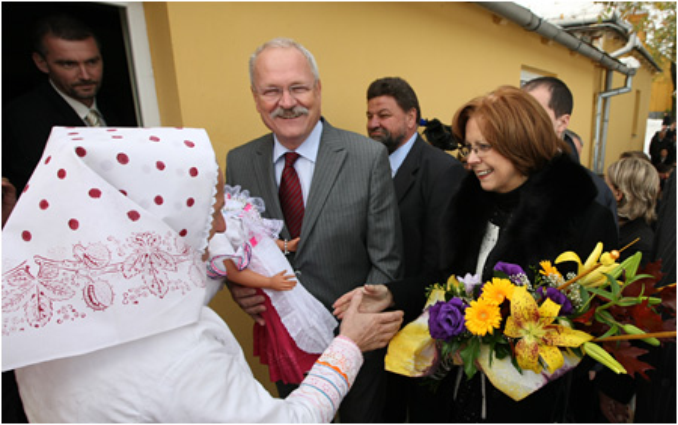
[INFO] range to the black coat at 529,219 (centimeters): 88.6
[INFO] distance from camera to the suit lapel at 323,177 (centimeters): 106.5
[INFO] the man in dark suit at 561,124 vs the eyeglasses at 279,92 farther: man in dark suit
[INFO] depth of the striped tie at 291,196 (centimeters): 109.1
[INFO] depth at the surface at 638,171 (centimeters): 156.0
